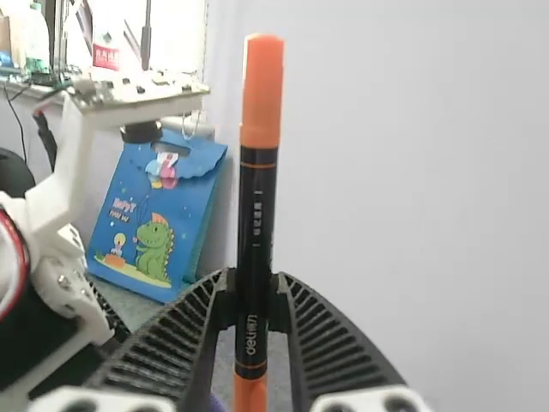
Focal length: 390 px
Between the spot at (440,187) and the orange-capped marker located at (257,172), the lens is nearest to the orange-capped marker located at (257,172).
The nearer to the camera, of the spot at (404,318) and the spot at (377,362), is the spot at (377,362).
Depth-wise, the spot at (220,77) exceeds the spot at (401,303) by 14.5 cm.
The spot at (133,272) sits 65.7 cm from the camera.
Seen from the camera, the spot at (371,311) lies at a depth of 54.3 cm.
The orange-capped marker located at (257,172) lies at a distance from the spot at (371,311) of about 47.8 cm.
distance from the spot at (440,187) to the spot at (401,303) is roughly 16.1 cm
